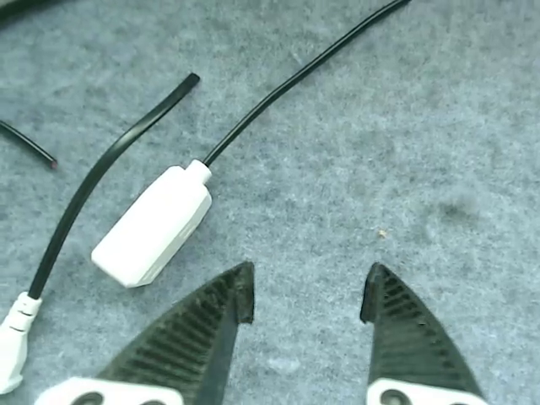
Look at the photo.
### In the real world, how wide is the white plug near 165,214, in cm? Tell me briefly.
Edge to edge, the white plug near 165,214 spans 3 cm.

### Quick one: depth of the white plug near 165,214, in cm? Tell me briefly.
The camera sees the white plug near 165,214 at a depth of 15 cm.

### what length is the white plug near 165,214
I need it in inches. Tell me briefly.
The longest side of the white plug near 165,214 is approximately 2 in.

